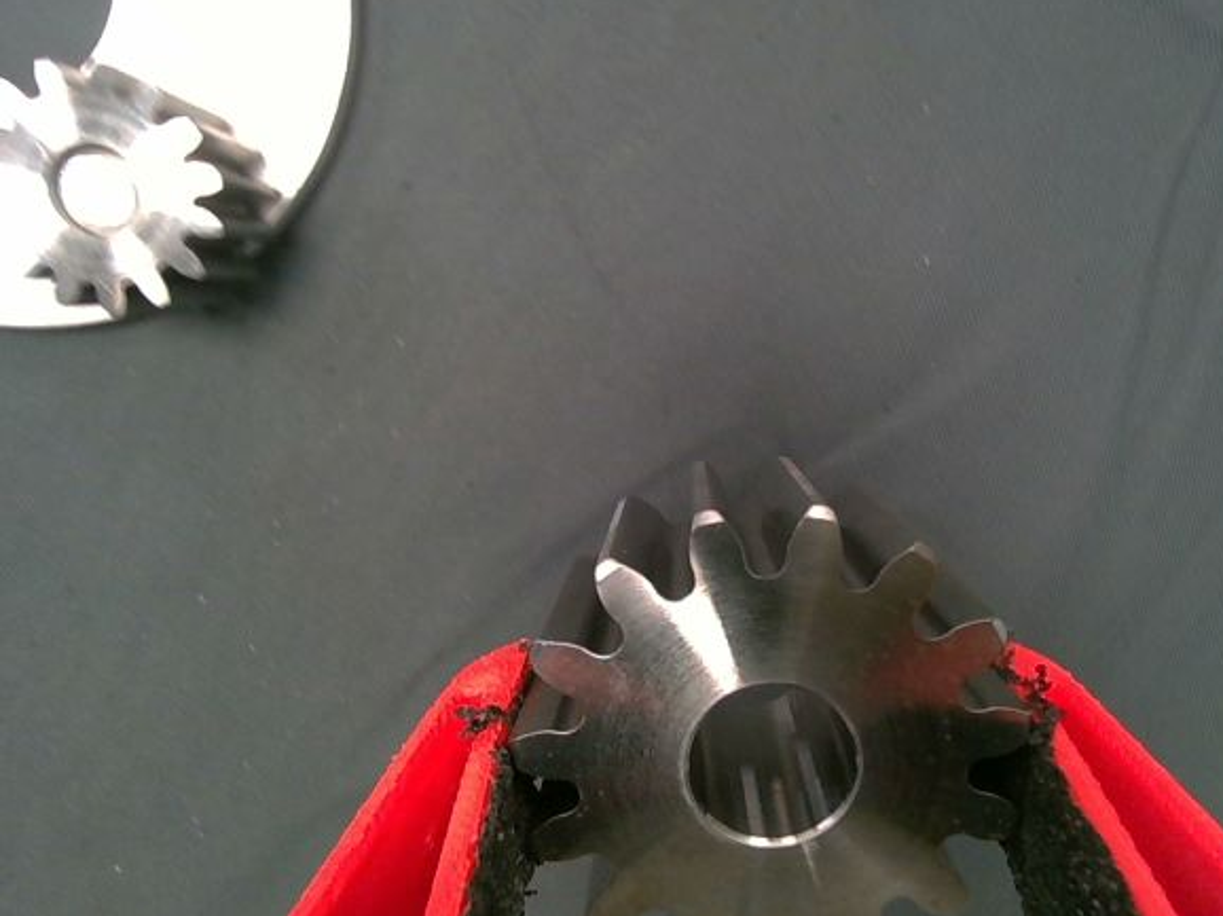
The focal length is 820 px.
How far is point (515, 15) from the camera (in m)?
0.173
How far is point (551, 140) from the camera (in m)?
0.179
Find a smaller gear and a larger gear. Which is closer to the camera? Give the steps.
Smaller gear: at (130, 187), depth ≈ 14.1 cm
Larger gear: at (735, 684), depth ≈ 7.4 cm
Comparison: 7.4 < 14.1
Closer to the camera: larger gear
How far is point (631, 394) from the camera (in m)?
0.191
